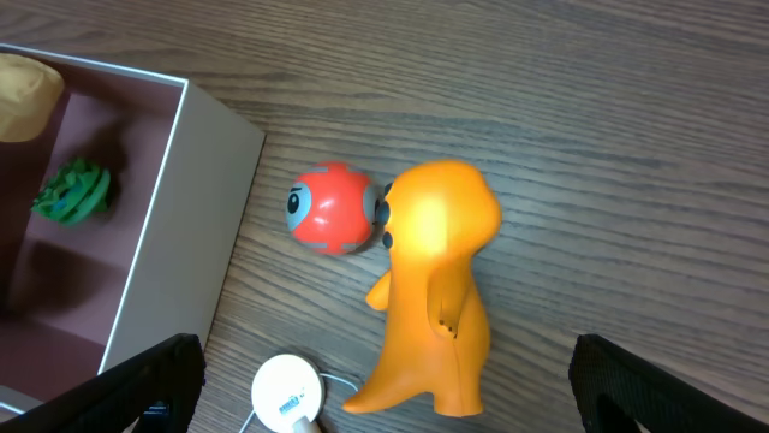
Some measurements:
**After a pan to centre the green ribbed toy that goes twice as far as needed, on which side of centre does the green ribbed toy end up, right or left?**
Right

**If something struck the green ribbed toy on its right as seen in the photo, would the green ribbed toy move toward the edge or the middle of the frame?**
The edge

